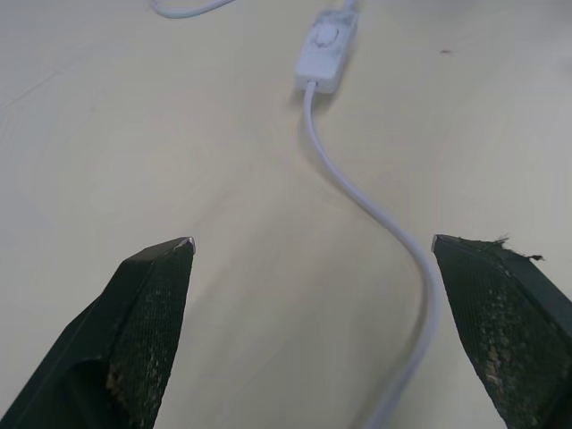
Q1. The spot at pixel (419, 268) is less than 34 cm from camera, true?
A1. yes

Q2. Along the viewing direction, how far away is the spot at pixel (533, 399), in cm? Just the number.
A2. 6.3

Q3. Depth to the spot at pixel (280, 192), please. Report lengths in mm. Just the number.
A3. 197

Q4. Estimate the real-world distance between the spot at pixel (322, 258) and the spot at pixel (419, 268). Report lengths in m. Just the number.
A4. 0.046

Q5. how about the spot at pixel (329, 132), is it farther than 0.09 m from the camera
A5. yes

